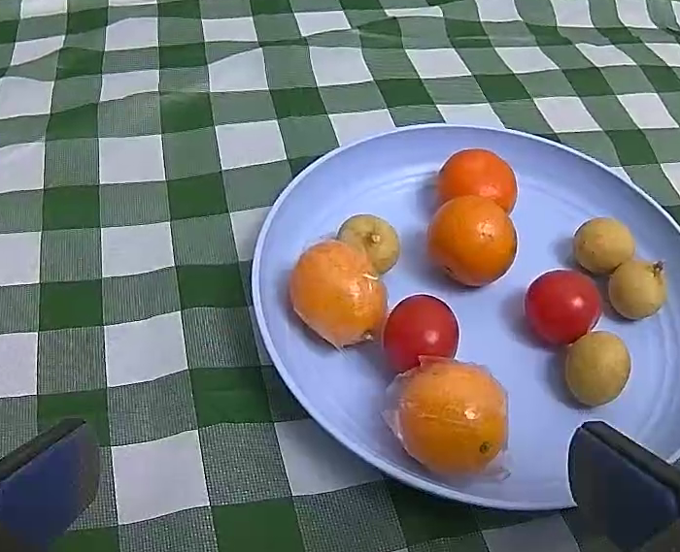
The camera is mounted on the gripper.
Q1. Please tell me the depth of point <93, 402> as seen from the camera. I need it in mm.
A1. 260 mm.

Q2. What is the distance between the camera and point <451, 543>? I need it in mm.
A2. 229 mm.

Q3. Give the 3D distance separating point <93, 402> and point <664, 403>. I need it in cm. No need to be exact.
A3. 23 cm.

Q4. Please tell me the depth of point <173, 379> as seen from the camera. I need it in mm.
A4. 270 mm.

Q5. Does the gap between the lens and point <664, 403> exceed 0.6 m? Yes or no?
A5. No.

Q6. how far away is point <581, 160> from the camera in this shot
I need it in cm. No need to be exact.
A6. 34 cm.

